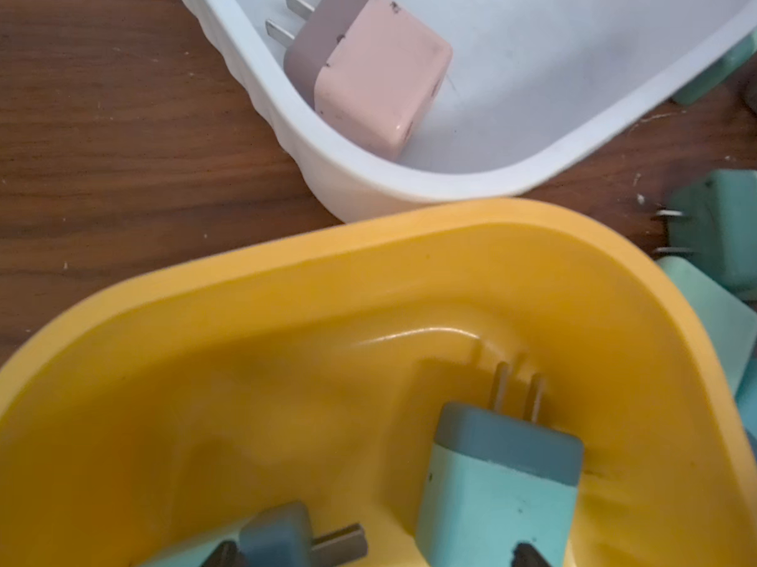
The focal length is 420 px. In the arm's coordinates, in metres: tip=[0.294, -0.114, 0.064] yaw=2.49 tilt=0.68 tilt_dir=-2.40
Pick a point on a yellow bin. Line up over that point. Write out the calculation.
Yellow bin: at (248, 380)
Where the gripper would land: (353, 505)
Offset right in the picture ≈ -0.035 m
Offset up in the picture ≈ 0.038 m
Picture right, in the arm's axes = (cos(yaw), sin(yaw)) = (cos(2.49), sin(2.49)) = (-0.795, 0.606)
Picture up, in the arm's axes = (-sin(yaw), cos(yaw)) = (-0.606, -0.795)
Move = offset right · picture right + offset up · picture up = -0.035 · (-0.795, 0.606) + 0.038 · (-0.606, -0.795) = (0.005, -0.051) m
Target = tip + move = (0.294, -0.114) + (0.005, -0.051) = (0.299, -0.165) m
Distance to move = √(0.005² + (-0.051)²) = 0.051 m
Lined up to begin with (within 0.02 m)? 0.051 ≥ 0.02, so no
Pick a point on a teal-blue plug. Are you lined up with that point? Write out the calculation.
Teal-blue plug: at (290, 559)
Where the gripper would land: (353, 505)
Offset right in the picture ≈ -0.018 m
Offset up in the picture ≈ 0.000 m
Picture right, in the arm's axes = (cos(yaw), sin(yaw)) = (cos(2.49), sin(2.49)) = (-0.795, 0.606)
Picture up, in the arm's axes = (-sin(yaw), cos(yaw)) = (-0.606, -0.795)
Move = offset right · picture right + offset up · picture up = -0.018 · (-0.795, 0.606) + 0.000 · (-0.606, -0.795) = (0.014, -0.011) m
Target = tip + move = (0.294, -0.114) + (0.014, -0.011) = (0.308, -0.125) m
Distance to move = √(0.014² + (-0.011)²) = 0.018 m
Lined up (within 0.02 m)? 0.018 < 0.02, so yes
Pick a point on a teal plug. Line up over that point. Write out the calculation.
Teal plug: at (751, 222)
Where the gripper would land: (353, 505)
Offset right in the picture ≈ 0.138 m
Offset up in the picture ≈ 0.088 m
Picture right, in the arm's axes = (cos(yaw), sin(yaw)) = (cos(2.49), sin(2.49)) = (-0.795, 0.606)
Picture up, in the arm's axes = (-sin(yaw), cos(yaw)) = (-0.606, -0.795)
Move = offset right · picture right + offset up · picture up = 0.138 · (-0.795, 0.606) + 0.088 · (-0.606, -0.795) = (-0.163, 0.014) m
Target = tip + move = (0.294, -0.114) + (-0.163, 0.014) = (0.131, -0.100) m
Distance to move = √((-0.163)² + 0.014²) = 0.164 m
Lined up to begin with (within 0.02 m)? 0.164 ≥ 0.02, so no
